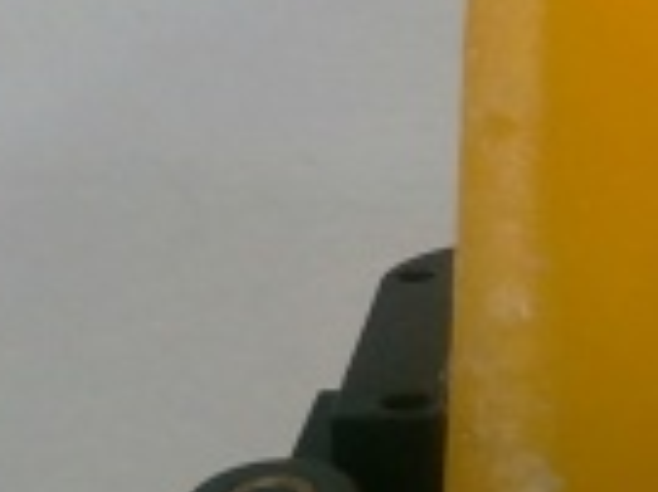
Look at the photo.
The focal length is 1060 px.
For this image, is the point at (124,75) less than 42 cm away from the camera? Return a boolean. true
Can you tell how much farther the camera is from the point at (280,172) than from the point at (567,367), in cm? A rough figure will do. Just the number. 11
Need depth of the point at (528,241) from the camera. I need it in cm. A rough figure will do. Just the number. 7
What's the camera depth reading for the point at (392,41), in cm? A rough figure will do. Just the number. 19
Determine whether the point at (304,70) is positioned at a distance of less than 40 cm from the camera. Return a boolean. true
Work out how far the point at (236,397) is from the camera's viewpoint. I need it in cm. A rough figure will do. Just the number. 17
